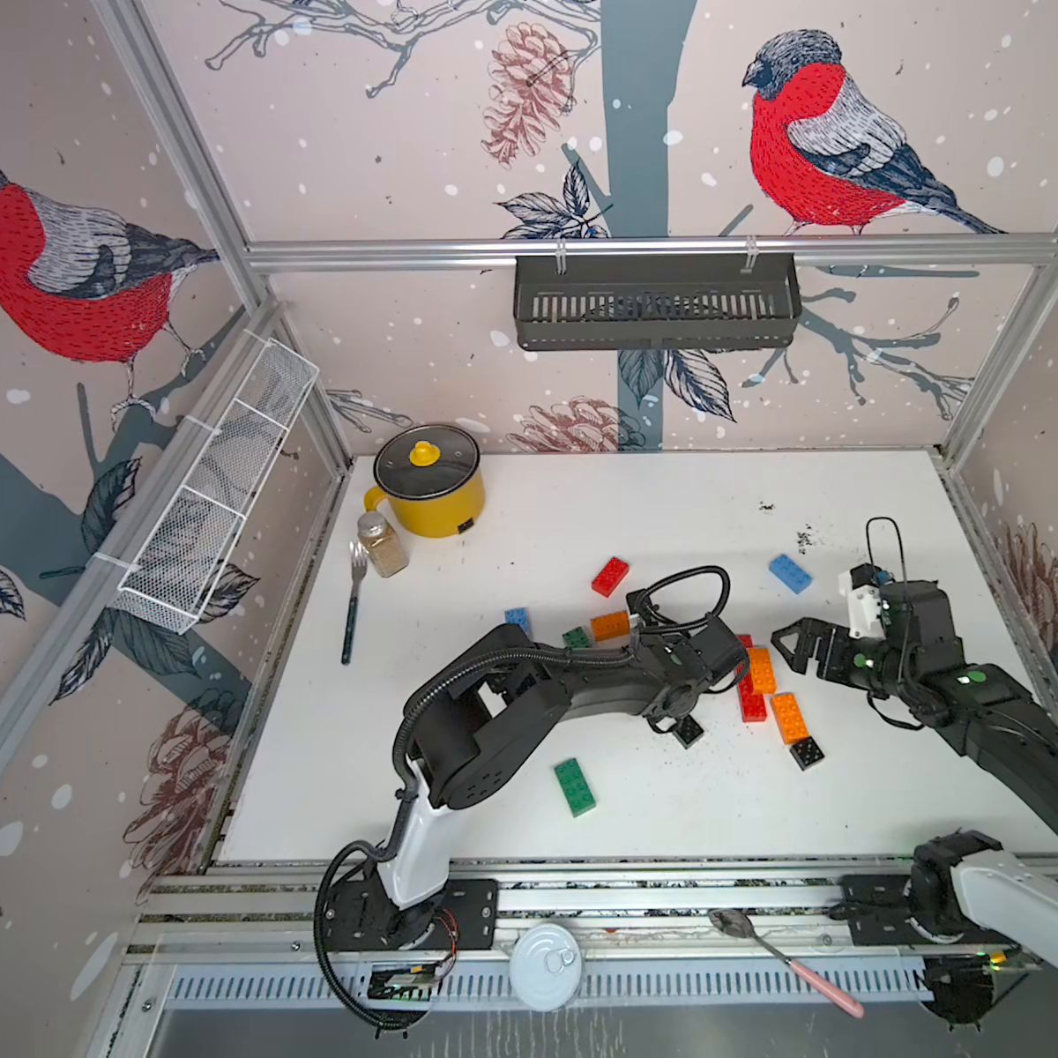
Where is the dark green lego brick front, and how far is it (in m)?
(579, 798), 0.822 m
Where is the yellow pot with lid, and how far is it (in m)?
(429, 474), 1.134 m
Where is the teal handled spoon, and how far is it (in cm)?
(358, 557), 107.1 cm
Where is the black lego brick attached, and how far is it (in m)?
(807, 753), 0.851 m
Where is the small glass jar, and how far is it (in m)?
(386, 552), 1.016 m
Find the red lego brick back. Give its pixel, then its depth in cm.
(611, 576), 103.2 cm
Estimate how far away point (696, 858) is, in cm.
80.6
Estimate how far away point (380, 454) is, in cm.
107.9
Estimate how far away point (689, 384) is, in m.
1.172
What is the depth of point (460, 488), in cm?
102.5
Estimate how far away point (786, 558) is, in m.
1.057
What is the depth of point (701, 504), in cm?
115.4
